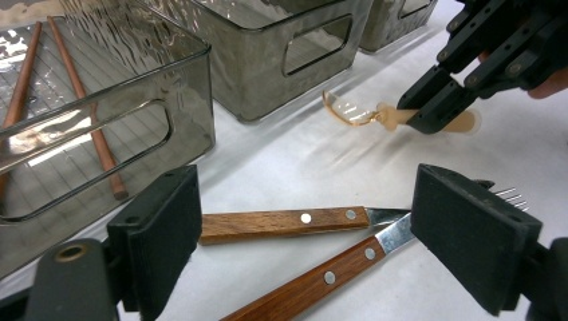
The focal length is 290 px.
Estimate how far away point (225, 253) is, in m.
0.161
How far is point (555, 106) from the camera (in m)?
0.297
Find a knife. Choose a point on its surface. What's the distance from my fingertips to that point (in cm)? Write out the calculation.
Where the fingertips would meet: pixel (308, 180), depth ≈ 11.4 cm
Knife: pixel (229, 226), depth ≈ 16.1 cm
Ahead = object depth - fingertip depth = 16.1 - 11.4 = 4.7 cm
Right of the fingertips ≈ -4.0 cm
Down from the fingertips ≈ 2.9 cm
Straight-line distance = √(ahead² + right² + down²) = √(4.7² + (-4.0)² + 2.9²) = 6.8 cm
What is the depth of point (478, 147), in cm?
24.1
